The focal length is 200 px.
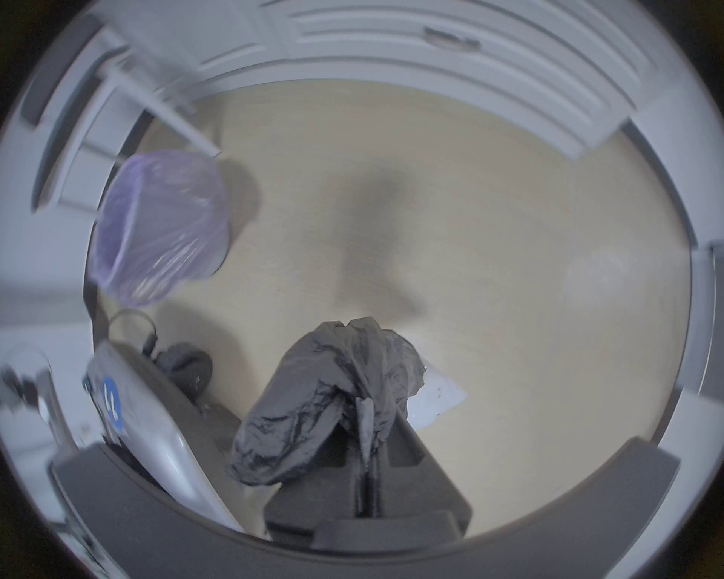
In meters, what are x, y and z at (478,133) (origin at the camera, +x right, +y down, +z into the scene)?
(0.266, -0.357, 0.330)

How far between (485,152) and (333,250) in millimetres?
395

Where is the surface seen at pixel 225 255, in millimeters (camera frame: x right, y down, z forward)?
(-314, -80, 390)

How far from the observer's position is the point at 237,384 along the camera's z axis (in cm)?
38.6

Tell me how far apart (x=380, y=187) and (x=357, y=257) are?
0.480 feet

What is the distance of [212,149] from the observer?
380mm

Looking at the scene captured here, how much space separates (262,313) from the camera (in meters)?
0.379

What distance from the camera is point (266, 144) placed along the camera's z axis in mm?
387

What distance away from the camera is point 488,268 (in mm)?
331

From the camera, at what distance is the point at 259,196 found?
0.386 m

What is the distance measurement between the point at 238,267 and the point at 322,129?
369 mm

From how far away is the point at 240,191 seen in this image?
1.292 ft

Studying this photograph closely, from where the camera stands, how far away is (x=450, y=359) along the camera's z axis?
338 mm

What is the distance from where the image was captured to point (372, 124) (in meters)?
0.357

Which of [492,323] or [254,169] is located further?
[254,169]

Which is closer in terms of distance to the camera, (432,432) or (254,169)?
(432,432)

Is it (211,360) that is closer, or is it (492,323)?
(492,323)

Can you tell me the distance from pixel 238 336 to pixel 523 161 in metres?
0.765

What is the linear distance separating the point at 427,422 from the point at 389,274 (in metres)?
0.307

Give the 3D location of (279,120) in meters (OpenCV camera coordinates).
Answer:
(-0.215, -0.441, 0.385)

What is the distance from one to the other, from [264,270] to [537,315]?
57.7 centimetres
